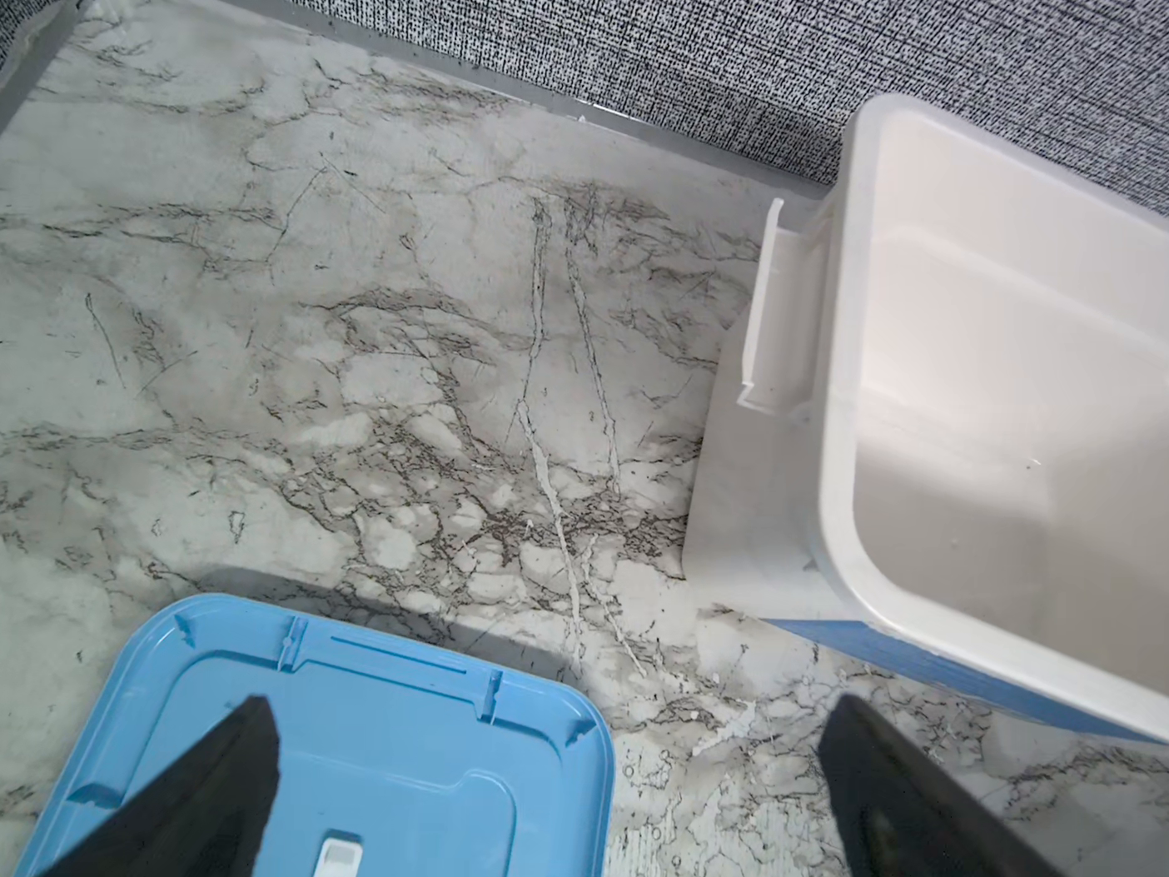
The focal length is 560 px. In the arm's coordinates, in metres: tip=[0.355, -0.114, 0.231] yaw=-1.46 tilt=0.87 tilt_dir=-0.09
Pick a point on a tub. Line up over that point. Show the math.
Tub: at (843, 416)
Where the gripper would land: (447, 678)
Gap right in the picture ≈ 0.120 m
Gap up in the picture ≈ 0.083 m
Picture right, in the arm's axes = (cos(yaw), sin(yaw)) = (cos(-1.46), sin(-1.46)) = (0.111, -0.994)
Picture up, in the arm's axes = (-sin(yaw), cos(yaw)) = (0.994, 0.111)
Move = gap right × picture right + gap up × picture up = 0.120 × (0.111, -0.994) + 0.083 × (0.994, 0.111) = (0.096, -0.110) m
Goal = tip + move = (0.355, -0.114) + (0.096, -0.110) = (0.451, -0.224) m
Length of the move = √(0.096² + (-0.110)²) = 0.146 m
Lined up already (within 0.02 m)? 0.146 ≥ 0.02, so no
